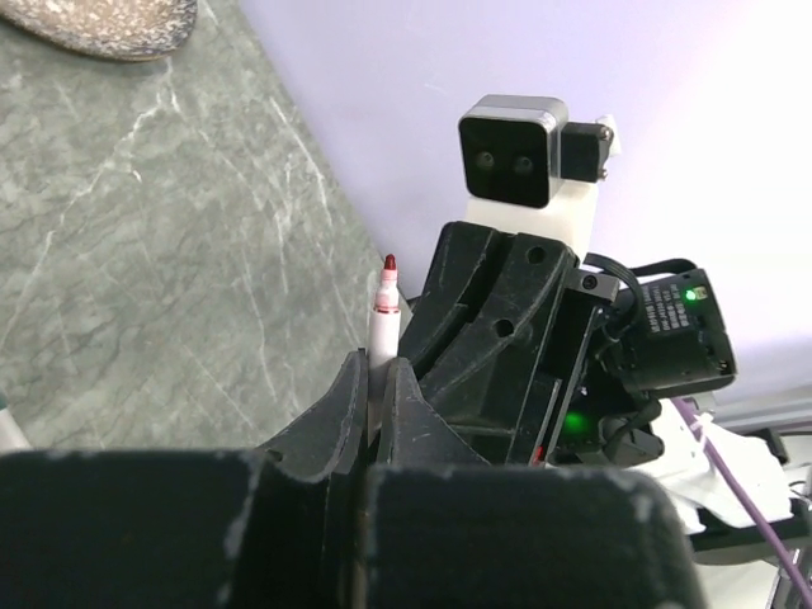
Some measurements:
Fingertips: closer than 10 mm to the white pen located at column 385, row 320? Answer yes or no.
No.
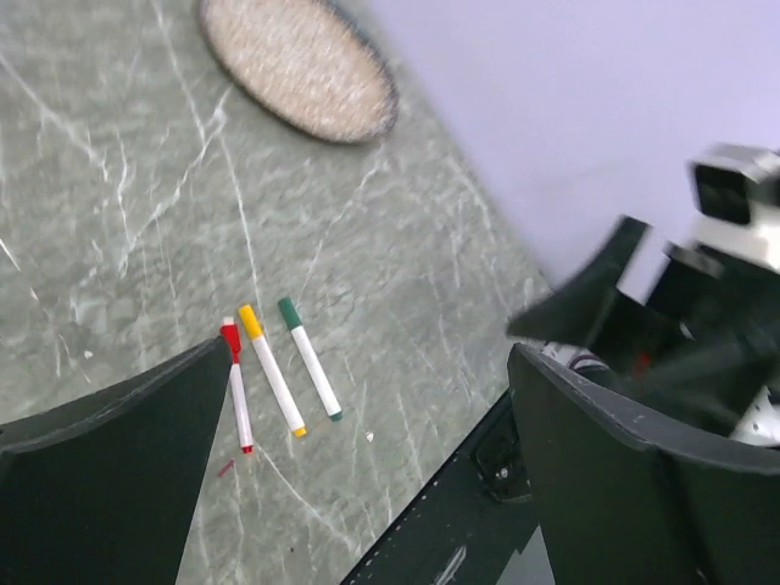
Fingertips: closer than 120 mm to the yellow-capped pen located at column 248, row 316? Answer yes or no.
No.
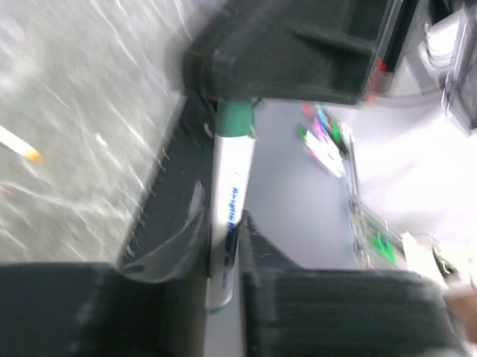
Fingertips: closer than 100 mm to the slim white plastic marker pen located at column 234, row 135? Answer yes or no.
Yes.
